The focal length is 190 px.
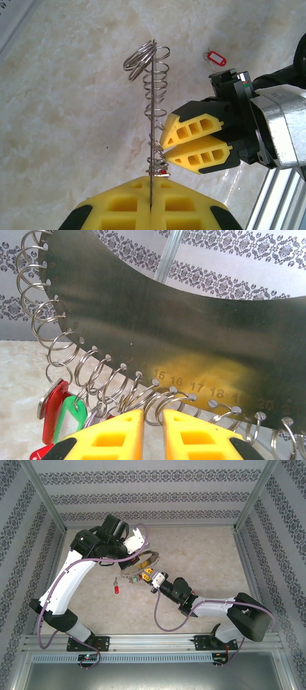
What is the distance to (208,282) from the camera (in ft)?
2.161

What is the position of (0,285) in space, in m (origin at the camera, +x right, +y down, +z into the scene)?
(-0.403, -0.162, 0.491)

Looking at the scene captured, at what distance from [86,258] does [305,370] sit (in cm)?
11.1

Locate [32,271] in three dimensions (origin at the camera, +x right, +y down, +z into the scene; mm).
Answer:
(-338, -210, 521)

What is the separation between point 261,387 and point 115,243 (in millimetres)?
676

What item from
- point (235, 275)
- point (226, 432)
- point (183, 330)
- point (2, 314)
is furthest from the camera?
point (235, 275)

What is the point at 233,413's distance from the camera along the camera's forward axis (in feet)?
0.281

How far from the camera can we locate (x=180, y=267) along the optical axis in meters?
0.744

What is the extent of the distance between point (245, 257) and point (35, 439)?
0.683m

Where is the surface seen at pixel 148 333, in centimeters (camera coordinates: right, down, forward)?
(-0.2, -0.7, 9.5)

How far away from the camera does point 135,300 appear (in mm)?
94

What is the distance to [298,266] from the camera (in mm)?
478

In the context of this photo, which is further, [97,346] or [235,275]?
[235,275]

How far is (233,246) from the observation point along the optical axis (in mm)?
589

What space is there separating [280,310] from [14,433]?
0.381 meters

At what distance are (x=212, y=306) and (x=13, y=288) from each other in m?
0.612

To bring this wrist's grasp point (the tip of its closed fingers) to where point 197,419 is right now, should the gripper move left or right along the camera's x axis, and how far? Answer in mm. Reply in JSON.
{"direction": "right", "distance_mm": 18}

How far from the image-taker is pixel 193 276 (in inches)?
27.54

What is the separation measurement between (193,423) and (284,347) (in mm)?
46

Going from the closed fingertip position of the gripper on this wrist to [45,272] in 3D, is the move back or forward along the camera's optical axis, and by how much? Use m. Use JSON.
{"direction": "forward", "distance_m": 0.018}

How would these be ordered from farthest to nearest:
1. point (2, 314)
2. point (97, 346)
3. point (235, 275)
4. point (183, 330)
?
1. point (235, 275)
2. point (2, 314)
3. point (97, 346)
4. point (183, 330)

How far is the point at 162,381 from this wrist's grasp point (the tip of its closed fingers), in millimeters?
18

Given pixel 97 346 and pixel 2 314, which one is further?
pixel 2 314

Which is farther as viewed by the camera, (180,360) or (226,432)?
(180,360)

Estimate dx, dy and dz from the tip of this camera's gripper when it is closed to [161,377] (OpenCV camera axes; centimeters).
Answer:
(0.4, -2.0, 0.4)

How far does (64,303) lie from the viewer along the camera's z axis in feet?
0.363

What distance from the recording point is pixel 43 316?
23.44 inches
